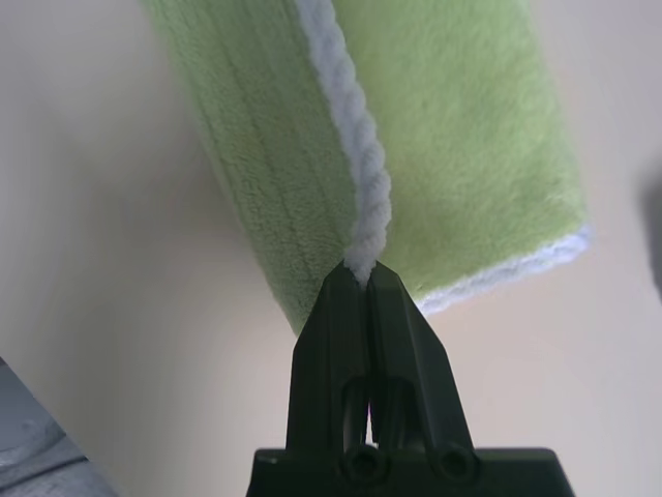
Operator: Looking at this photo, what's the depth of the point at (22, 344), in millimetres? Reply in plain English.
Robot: In camera coordinates, the point at (22, 344) has a depth of 158mm.
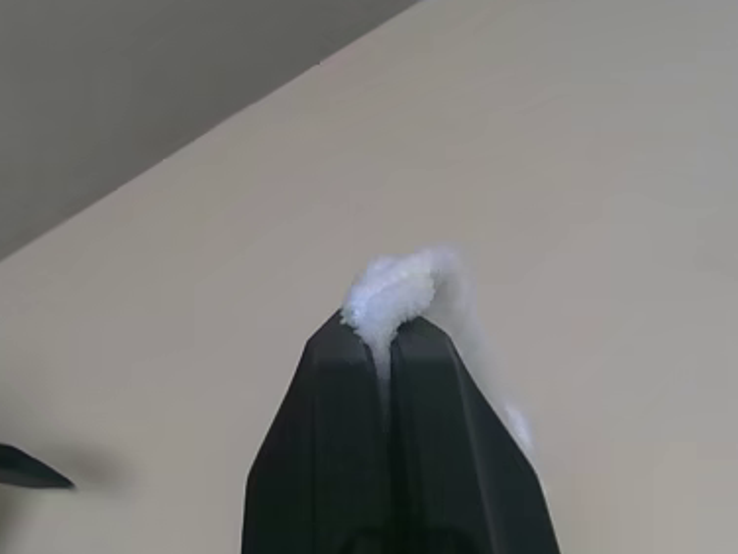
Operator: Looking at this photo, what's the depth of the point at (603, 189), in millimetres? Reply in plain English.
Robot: In camera coordinates, the point at (603, 189) has a depth of 511mm.
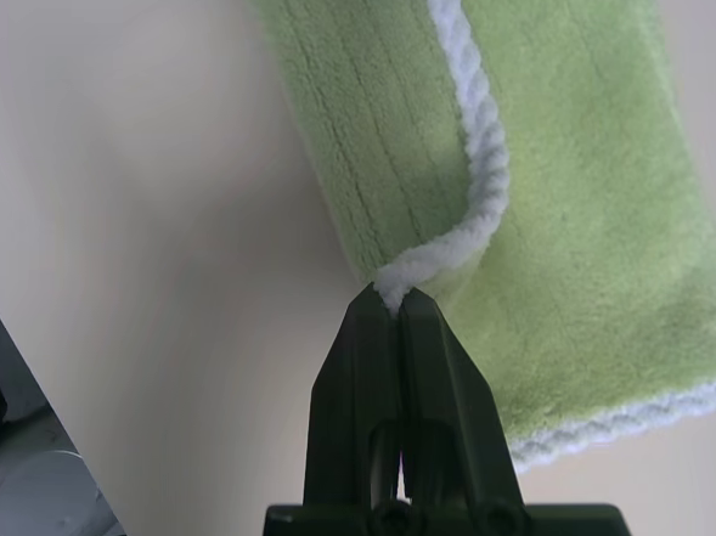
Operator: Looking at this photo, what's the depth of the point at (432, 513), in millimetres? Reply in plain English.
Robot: In camera coordinates, the point at (432, 513) has a depth of 64mm.
